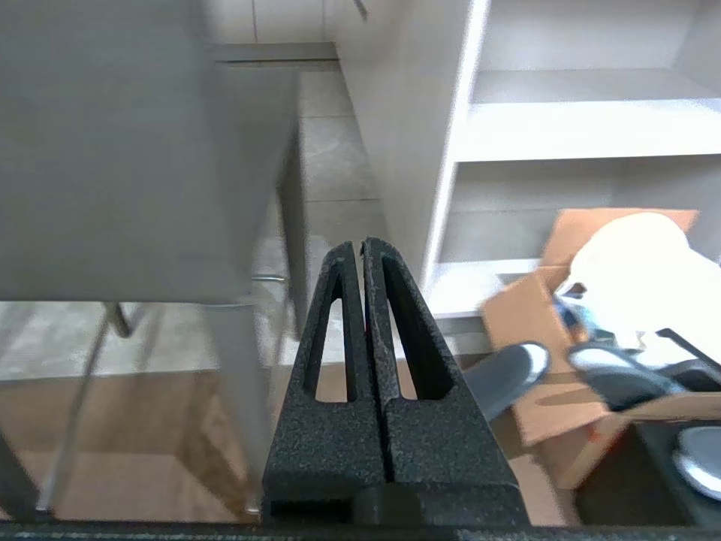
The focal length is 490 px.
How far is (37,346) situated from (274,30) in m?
1.709

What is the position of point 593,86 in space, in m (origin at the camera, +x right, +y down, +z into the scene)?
(0.419, -0.331, 0.897)

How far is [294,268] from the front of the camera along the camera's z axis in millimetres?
804

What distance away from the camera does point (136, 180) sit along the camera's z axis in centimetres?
28.2

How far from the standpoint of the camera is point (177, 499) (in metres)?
0.738

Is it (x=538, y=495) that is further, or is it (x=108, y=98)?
(x=538, y=495)

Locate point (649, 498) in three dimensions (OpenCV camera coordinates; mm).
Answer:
(344, 272, 595)

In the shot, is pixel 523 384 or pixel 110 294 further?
pixel 523 384

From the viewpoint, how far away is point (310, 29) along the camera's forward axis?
6.974 ft

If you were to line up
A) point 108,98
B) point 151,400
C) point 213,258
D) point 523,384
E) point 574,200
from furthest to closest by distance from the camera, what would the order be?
point 574,200 → point 151,400 → point 523,384 → point 213,258 → point 108,98

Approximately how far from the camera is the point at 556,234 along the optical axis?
2.657ft

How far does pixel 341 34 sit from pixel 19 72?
6.159ft

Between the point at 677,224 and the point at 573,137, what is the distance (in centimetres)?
23.9

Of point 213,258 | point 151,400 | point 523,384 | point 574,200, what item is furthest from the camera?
point 574,200

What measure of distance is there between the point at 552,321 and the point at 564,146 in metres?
0.262

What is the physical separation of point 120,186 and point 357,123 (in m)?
1.546

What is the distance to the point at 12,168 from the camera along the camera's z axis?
0.271 meters

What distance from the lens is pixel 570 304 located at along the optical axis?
2.476 ft

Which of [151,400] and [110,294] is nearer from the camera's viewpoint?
[110,294]

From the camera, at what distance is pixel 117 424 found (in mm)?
824

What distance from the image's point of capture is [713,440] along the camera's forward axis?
0.573m

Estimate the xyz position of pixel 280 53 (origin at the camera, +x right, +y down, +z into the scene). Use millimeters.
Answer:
(-365, -986, 2177)

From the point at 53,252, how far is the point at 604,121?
0.790m
